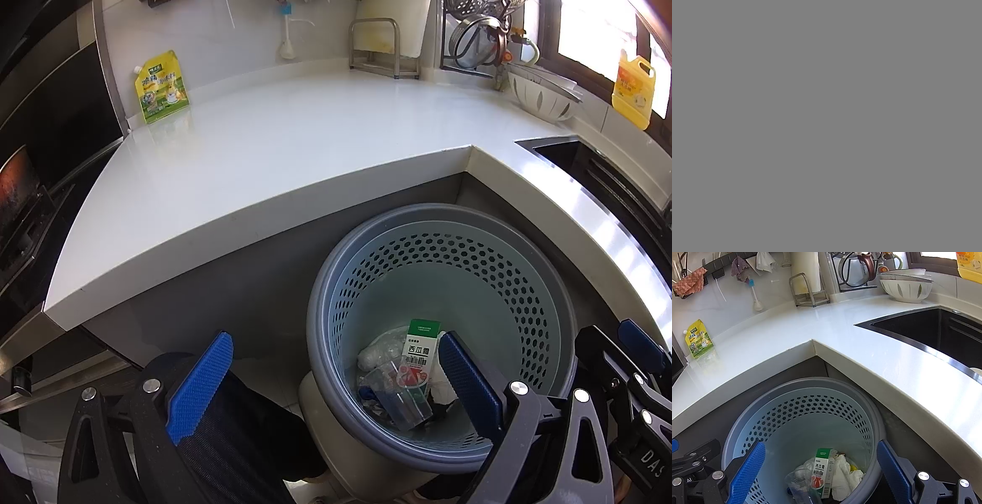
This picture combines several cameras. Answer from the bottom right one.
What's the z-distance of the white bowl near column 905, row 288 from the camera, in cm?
The white bowl near column 905, row 288 lies at roughly 42.3 centimeters from the camera.
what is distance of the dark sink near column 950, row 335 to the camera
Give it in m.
From the viewpoint of this photo, the dark sink near column 950, row 335 is 0.428 meters away.
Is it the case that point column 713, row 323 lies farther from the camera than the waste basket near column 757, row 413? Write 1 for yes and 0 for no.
1
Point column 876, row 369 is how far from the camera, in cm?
Seen from the camera, point column 876, row 369 lies at a depth of 18.0 centimeters.
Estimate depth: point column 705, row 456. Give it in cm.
Point column 705, row 456 sits 10.6 centimeters from the camera.
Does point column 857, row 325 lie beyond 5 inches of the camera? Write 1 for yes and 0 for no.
1
